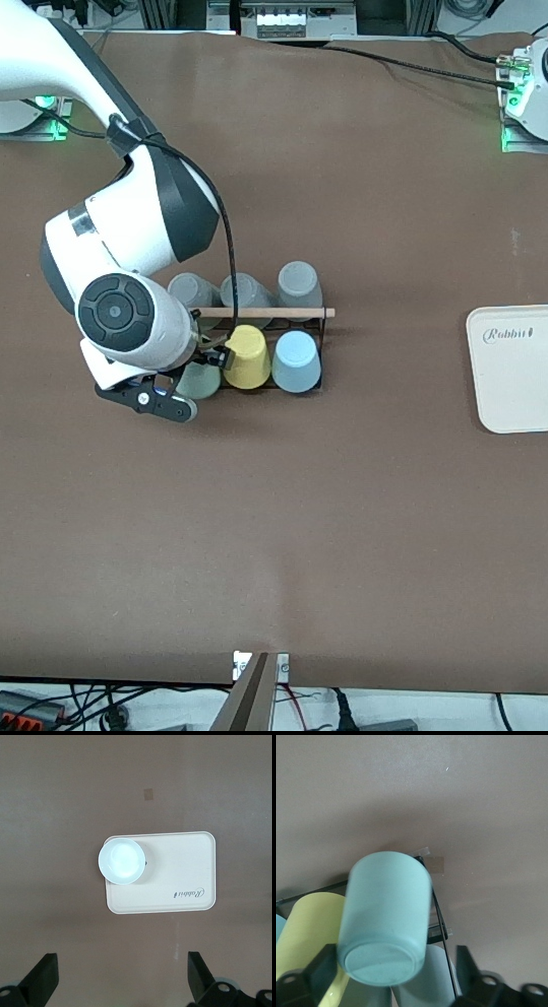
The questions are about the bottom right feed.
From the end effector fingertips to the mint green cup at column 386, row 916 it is 3.9 centimeters.
